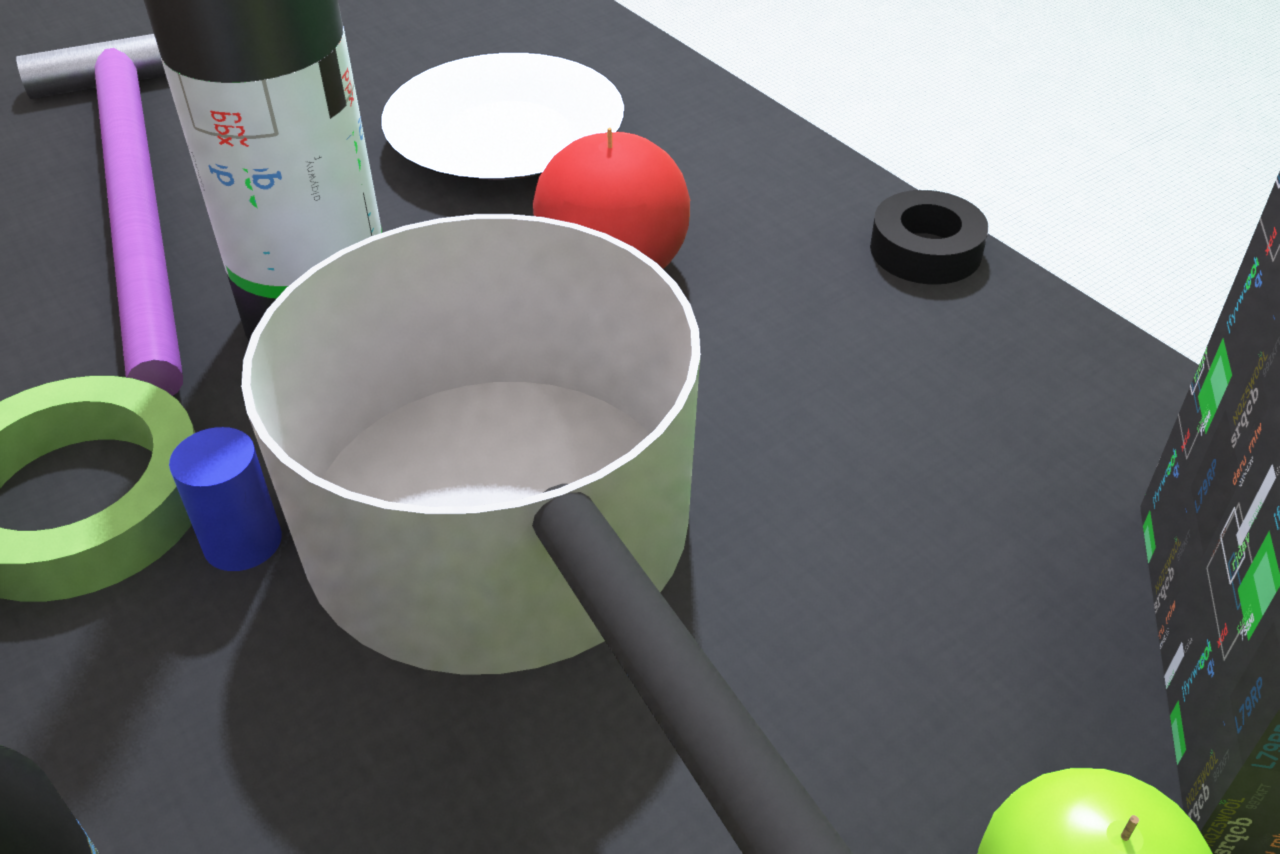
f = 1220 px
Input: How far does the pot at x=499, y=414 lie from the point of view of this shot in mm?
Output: 563mm
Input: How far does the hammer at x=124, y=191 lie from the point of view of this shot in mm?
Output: 659mm
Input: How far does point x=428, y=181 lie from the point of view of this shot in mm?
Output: 709mm
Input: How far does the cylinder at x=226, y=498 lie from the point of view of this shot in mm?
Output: 475mm
